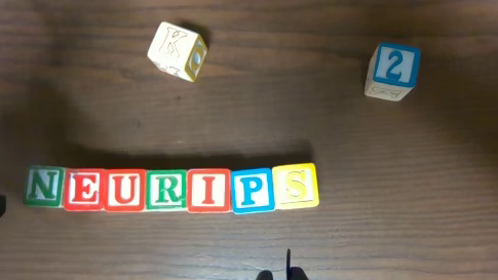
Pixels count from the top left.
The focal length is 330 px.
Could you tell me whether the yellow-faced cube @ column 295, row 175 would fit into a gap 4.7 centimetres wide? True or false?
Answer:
true
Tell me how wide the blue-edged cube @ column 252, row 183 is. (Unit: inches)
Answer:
Something like 1.1 inches.
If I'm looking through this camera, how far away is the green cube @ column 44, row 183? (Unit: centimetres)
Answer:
The depth is 23.8 centimetres.
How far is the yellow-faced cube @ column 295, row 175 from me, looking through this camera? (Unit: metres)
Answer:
About 0.230 metres from the camera.
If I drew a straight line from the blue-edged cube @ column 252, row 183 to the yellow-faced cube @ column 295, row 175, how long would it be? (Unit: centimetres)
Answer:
The distance is about 3.0 centimetres.
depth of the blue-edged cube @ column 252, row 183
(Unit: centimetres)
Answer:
It's roughly 23.0 centimetres from the lens.
